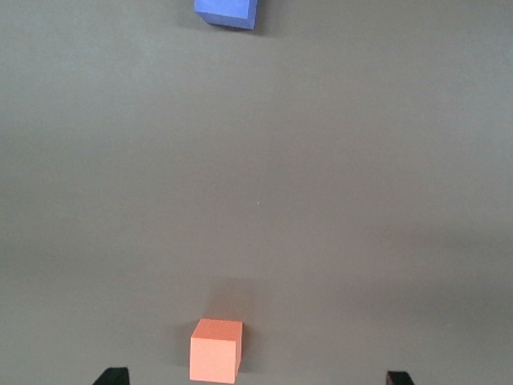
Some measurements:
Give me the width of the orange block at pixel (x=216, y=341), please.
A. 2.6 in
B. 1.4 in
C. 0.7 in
A.
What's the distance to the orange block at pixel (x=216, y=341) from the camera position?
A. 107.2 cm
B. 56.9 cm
B.
